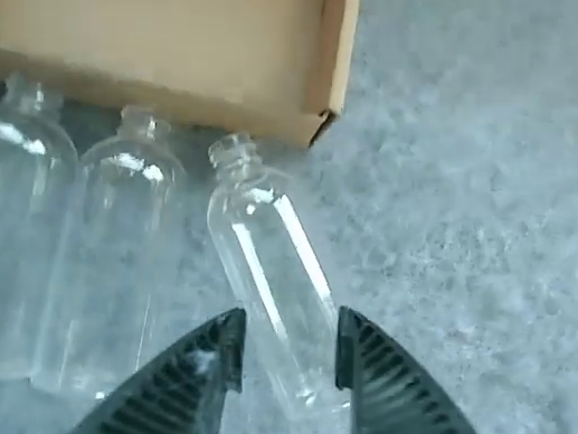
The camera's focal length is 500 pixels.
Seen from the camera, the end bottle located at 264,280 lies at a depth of 0.21 m.
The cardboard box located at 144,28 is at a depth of 0.22 m.
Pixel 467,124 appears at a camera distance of 0.24 m.
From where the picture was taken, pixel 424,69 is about 0.24 m away.
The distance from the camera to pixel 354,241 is 0.22 m.
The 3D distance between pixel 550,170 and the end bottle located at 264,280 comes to 0.15 m.
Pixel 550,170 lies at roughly 0.25 m from the camera.
